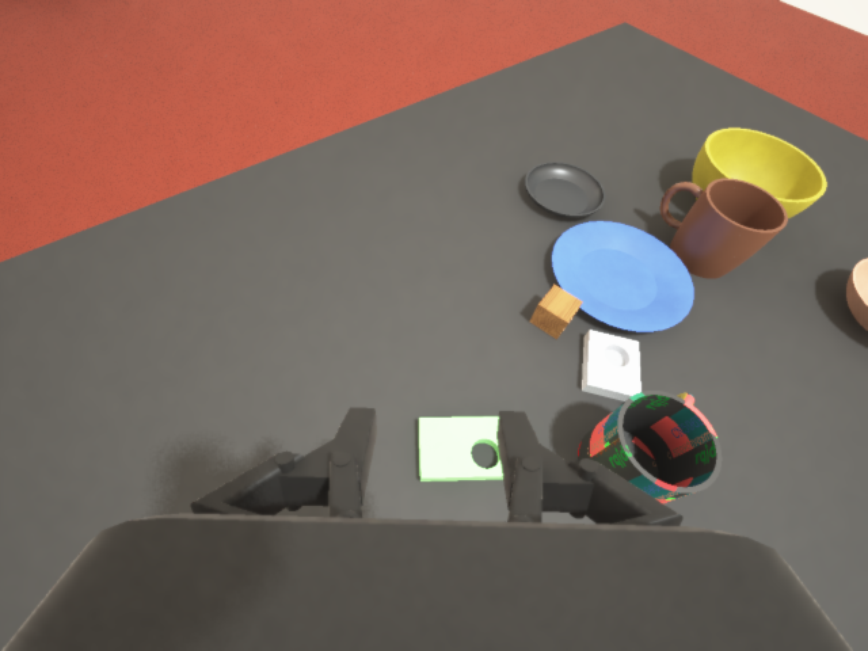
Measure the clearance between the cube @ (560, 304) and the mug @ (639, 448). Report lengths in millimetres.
roughly 101 millimetres

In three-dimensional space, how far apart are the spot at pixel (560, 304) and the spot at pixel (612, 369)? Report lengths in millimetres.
roughly 84 millimetres

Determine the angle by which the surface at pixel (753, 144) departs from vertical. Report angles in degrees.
roughly 6 degrees

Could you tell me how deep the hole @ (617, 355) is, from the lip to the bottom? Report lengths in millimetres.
roughly 11 millimetres

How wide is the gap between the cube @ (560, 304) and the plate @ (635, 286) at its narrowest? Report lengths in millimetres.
roughly 8 millimetres

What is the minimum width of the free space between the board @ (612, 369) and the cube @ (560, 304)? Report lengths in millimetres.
roughly 22 millimetres

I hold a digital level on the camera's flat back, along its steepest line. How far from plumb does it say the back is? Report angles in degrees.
roughly 57 degrees

